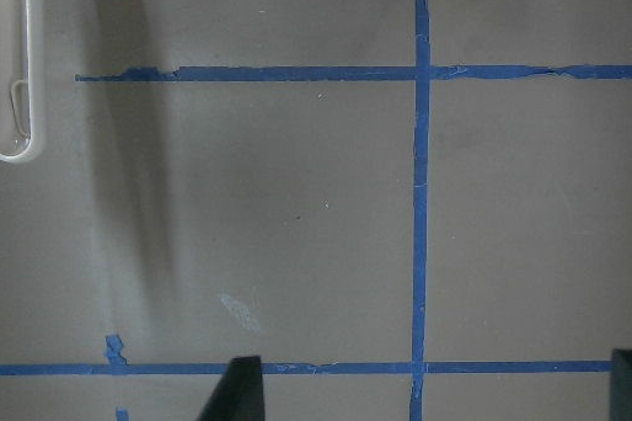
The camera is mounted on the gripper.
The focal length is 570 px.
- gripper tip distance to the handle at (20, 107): 30.8 cm
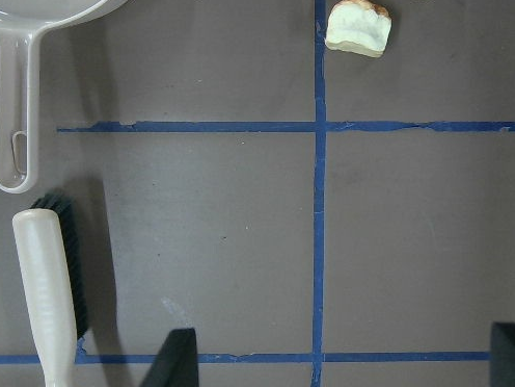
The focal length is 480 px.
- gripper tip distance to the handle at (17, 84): 35.0 cm
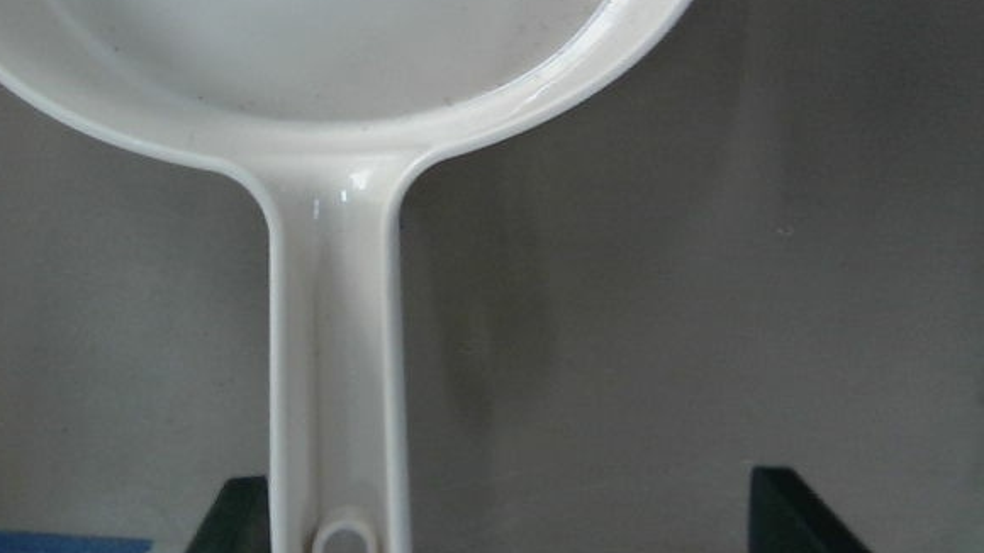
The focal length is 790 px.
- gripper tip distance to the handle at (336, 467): 7.5 cm
